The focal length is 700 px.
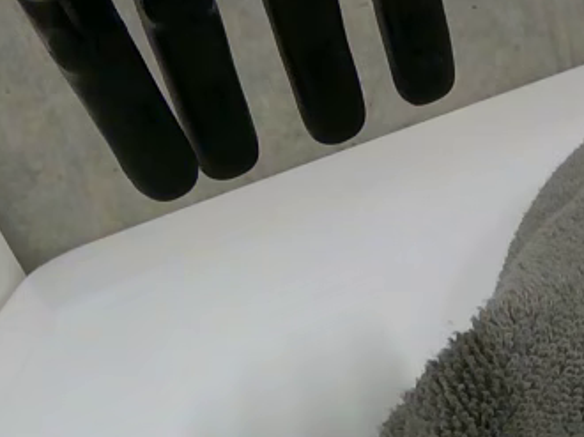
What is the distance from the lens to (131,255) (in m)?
0.60

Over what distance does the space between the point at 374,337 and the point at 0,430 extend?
21.4 centimetres

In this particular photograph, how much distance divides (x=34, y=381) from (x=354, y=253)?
0.677 ft

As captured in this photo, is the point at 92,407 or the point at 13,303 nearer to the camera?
the point at 92,407

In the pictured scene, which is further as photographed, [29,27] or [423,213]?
[29,27]

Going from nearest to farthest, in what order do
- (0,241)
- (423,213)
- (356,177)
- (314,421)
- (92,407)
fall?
1. (314,421)
2. (92,407)
3. (423,213)
4. (356,177)
5. (0,241)

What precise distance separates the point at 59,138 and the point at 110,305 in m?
0.23

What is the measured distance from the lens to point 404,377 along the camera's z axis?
28.4 centimetres

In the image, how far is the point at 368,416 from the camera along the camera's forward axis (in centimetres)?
27.0

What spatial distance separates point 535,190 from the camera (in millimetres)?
410

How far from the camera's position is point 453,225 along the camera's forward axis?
40.6 centimetres

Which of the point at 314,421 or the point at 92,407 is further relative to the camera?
the point at 92,407

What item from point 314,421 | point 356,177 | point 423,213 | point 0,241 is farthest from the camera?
point 0,241

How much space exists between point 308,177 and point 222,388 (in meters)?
0.32

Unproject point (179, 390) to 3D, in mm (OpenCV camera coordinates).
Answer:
(-54, 85, 349)

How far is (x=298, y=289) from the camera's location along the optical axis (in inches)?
15.95

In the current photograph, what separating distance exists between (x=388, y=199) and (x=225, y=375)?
0.20m

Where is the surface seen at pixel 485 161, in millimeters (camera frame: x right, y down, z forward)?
(141, -41, 492)

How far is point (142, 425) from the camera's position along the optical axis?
1.093 ft

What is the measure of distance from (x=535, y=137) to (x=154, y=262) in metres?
0.31

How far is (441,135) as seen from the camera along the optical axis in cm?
60.1

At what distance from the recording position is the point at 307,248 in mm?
462

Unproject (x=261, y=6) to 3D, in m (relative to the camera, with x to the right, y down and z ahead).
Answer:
(-0.026, -0.190, 0.636)
